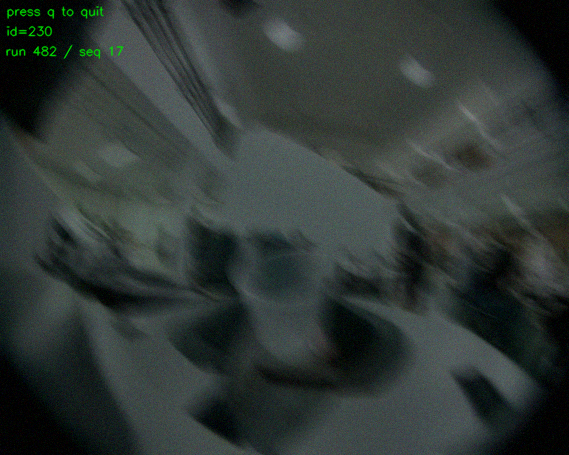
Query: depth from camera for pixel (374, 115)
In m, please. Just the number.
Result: 3.89
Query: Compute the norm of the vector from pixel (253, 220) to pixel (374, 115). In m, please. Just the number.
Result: 6.19
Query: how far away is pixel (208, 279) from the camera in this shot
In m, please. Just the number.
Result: 1.81
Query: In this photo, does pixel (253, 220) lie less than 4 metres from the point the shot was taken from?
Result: Yes
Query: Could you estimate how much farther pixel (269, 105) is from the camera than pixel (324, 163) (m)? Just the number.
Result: 1.47
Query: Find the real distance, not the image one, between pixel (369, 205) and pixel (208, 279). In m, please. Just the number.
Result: 3.48
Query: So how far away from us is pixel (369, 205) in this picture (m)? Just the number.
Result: 2.77
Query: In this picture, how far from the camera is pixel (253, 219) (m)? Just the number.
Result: 2.60
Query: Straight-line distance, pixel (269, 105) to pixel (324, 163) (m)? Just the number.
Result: 4.01
